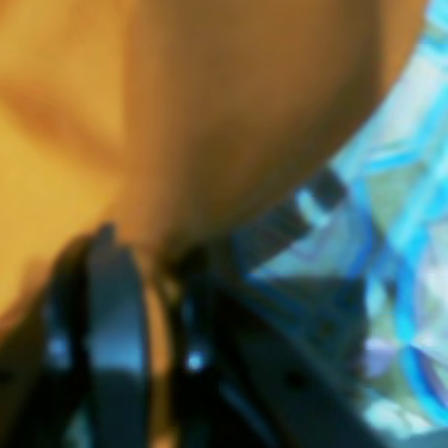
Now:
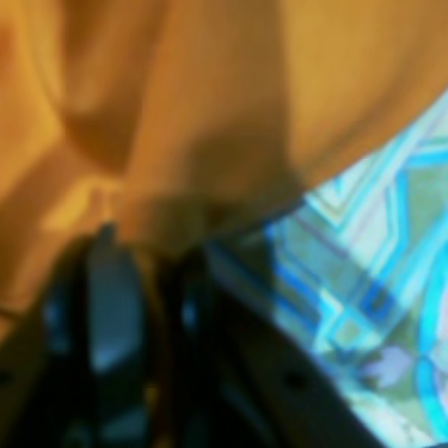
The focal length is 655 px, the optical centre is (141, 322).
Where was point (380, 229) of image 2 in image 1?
[344, 232]
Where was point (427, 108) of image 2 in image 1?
[372, 120]
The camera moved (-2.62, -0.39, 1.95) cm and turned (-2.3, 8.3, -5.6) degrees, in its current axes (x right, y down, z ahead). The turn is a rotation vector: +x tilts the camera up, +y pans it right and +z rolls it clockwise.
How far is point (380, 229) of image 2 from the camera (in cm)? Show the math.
Same point in image 1: (344, 232)
Lens distortion: small
With the camera's turn undone = (344, 232) rotated by (2.3, -8.3, 5.6) degrees = (254, 224)
Parallax in x = 254 - 380 = -126 px
Pixels from centre = 254 - 141 = 113 px
Depth = (focal length * move right - pixels from centre * move ahead) / parallax = (655 * (-2.62) - 113 * 1.95) / (-126) = (-1716.1 - 220.35) / (-126) = -1936.45 / (-126) = 15.4 cm
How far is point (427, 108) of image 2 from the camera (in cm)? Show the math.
Same point in image 1: (372, 120)
Lens distortion: small
With the camera's turn undone = (372, 120) rotated by (2.3, -8.3, 5.6) degrees = (291, 118)
Parallax in x = 291 - 427 = -136 px
Pixels from centre = 291 - 141 = 150 px
Depth = (focal length * move right - pixels from centre * move ahead) / parallax = (655 * (-2.62) - 150 * 1.95) / (-136) = (-1716.1 - 292.5) / (-136) = -2008.6 / (-136) = 14.8 cm
